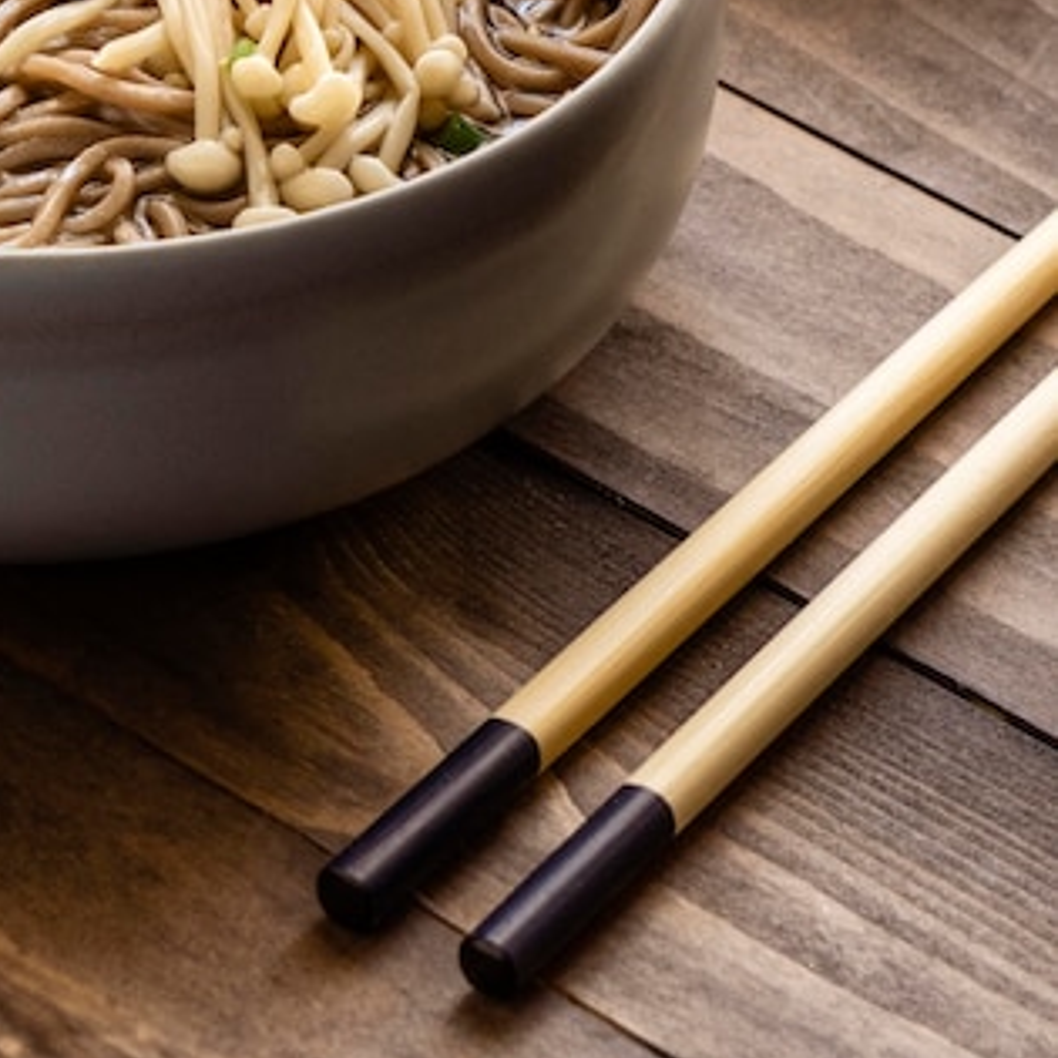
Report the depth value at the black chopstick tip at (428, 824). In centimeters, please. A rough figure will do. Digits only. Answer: 55
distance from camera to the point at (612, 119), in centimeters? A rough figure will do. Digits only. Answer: 57
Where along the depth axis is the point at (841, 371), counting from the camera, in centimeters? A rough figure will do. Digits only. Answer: 62
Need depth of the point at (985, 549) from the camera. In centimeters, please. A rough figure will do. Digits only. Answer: 60
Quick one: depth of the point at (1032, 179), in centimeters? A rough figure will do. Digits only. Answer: 65
